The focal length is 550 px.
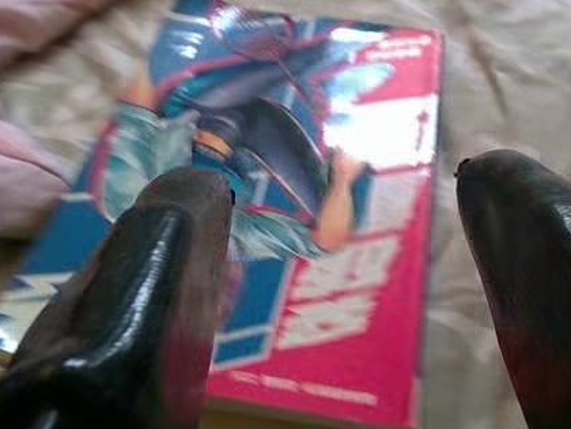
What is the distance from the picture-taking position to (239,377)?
182 mm

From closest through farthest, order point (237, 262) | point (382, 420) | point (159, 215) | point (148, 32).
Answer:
1. point (159, 215)
2. point (382, 420)
3. point (237, 262)
4. point (148, 32)

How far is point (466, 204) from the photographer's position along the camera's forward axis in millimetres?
102

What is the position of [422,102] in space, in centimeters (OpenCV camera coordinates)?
(6.4, -5.3, 25.0)

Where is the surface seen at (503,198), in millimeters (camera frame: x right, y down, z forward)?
(33, -2, 80)

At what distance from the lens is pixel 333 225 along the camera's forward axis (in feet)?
0.70

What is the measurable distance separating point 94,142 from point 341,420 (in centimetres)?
15.6

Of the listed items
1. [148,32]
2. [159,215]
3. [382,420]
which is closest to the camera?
[159,215]

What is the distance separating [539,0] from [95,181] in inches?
10.57

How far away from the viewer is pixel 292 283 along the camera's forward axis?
20.0 cm

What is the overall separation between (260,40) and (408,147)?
104 mm

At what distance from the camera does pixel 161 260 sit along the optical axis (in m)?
0.07

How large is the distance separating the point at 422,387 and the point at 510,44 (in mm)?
199

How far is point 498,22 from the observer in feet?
0.98

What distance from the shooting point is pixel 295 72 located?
10.53 inches

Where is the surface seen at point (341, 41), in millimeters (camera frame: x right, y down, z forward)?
(29, -91, 280)

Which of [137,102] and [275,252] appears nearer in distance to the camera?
[275,252]

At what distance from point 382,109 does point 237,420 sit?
0.15 meters

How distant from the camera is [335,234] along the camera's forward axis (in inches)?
8.29

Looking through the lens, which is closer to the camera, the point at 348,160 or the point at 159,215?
the point at 159,215

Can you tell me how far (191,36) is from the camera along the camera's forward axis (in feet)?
0.93

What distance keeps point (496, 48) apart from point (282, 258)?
17.7 centimetres
